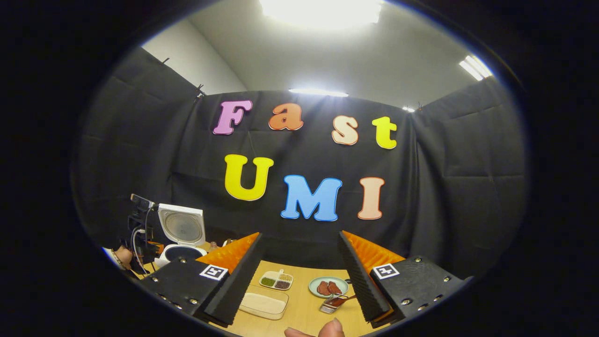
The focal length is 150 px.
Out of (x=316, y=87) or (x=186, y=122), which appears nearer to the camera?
(x=186, y=122)

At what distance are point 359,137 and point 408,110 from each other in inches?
23.03

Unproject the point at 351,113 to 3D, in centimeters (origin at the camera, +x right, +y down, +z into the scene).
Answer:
(36.4, -46.3, 94.4)

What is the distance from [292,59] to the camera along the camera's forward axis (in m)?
1.791

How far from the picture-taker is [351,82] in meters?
2.198

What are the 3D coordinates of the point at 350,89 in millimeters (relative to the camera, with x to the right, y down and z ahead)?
(996, -1844, 2411)

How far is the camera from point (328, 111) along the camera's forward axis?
95.4cm

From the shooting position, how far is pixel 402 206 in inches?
30.52

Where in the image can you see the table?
[304,313]

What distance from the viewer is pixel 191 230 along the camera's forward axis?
504mm

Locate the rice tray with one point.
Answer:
(263, 303)

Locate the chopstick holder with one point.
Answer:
(329, 306)

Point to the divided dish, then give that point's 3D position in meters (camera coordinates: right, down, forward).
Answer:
[277,280], at (-0.114, 0.624, 0.557)

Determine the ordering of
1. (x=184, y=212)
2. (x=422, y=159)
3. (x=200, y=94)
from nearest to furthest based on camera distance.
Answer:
(x=184, y=212) < (x=422, y=159) < (x=200, y=94)

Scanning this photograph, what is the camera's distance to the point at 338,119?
94.0 cm

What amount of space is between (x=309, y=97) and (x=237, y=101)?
55.6 cm

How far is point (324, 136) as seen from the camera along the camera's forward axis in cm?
92.2

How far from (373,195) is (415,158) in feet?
1.372

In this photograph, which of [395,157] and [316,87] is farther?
[316,87]

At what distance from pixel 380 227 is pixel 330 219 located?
13.28 inches

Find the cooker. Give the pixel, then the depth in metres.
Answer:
(181, 234), 0.481 metres

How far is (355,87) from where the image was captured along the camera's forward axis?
7.569 ft
